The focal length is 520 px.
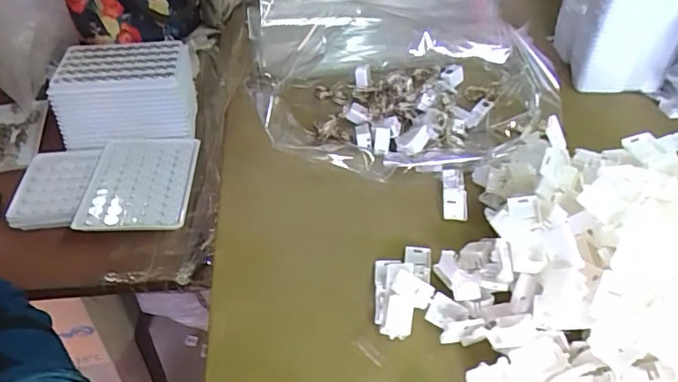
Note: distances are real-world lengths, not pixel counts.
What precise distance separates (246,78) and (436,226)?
28.4cm

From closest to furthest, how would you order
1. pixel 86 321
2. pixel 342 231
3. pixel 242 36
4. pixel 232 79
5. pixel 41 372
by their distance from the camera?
pixel 41 372 < pixel 342 231 < pixel 86 321 < pixel 232 79 < pixel 242 36

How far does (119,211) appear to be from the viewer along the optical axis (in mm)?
468

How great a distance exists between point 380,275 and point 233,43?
43.1 centimetres

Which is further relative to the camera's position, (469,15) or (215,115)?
(469,15)

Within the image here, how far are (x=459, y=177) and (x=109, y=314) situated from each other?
0.387 metres

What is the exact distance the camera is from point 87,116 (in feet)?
1.683

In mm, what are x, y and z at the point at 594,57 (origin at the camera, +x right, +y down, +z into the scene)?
(278, -146, 563)

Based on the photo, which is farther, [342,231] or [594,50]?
[594,50]

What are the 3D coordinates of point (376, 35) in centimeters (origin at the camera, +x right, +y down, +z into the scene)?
(5.1, -21.1, 70.0)

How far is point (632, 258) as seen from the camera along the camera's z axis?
28.6 centimetres

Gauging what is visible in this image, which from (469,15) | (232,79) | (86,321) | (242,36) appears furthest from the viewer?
(469,15)

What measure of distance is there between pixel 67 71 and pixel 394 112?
0.333 meters

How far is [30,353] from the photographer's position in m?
0.301

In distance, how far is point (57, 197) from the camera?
0.482m

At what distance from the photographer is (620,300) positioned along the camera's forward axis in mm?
276

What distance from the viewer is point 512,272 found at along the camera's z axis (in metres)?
0.320

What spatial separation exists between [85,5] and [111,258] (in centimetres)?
30.3

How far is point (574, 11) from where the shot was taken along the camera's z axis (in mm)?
630

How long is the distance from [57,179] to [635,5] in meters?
0.598

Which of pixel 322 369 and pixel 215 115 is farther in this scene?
pixel 215 115

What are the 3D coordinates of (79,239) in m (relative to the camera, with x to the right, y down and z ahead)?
(-0.228, 0.043, 0.454)

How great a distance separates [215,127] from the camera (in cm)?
55.7
